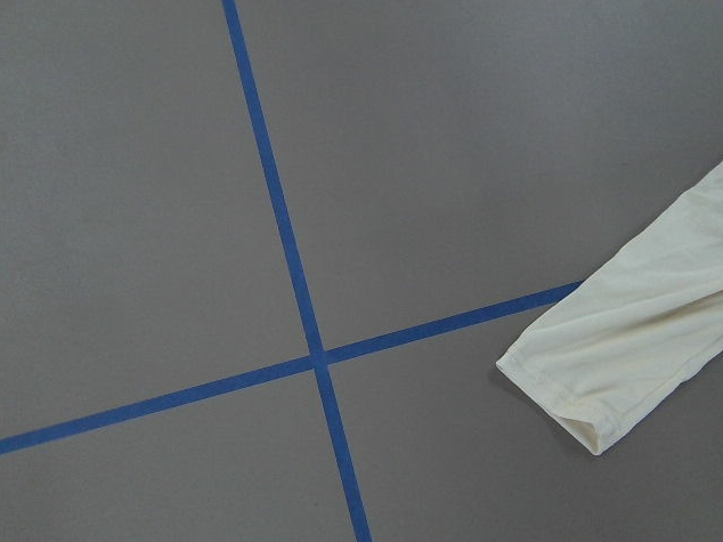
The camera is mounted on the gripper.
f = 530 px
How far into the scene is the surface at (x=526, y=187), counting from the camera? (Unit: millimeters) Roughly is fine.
396
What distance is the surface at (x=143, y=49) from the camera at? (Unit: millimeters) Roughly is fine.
419
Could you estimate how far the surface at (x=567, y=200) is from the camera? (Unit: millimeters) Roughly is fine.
394
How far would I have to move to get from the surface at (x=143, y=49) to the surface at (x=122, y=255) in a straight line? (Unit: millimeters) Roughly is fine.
166
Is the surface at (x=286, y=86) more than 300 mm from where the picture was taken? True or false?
true
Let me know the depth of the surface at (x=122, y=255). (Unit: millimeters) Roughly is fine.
390
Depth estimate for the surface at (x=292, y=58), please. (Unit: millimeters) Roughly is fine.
416
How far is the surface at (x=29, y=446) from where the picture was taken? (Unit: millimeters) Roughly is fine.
367
